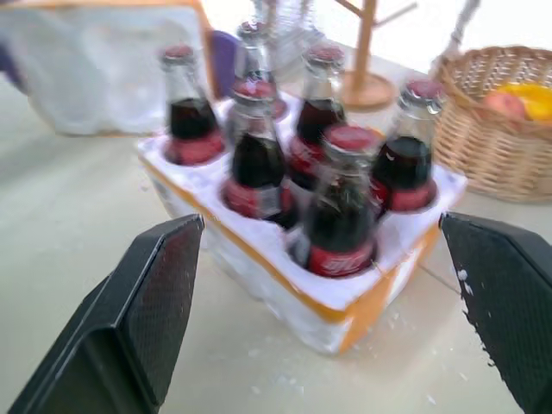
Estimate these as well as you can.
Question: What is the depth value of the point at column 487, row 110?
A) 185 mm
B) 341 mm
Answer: B

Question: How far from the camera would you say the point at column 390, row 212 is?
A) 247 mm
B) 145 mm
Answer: A

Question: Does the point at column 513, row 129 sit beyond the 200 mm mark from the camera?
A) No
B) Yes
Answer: B

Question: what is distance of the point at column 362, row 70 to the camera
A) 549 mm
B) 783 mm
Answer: A

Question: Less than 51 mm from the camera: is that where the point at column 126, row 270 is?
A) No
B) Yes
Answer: A

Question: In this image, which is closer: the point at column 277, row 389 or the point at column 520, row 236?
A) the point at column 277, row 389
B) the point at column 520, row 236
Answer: B

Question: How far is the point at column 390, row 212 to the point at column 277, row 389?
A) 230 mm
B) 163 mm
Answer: B

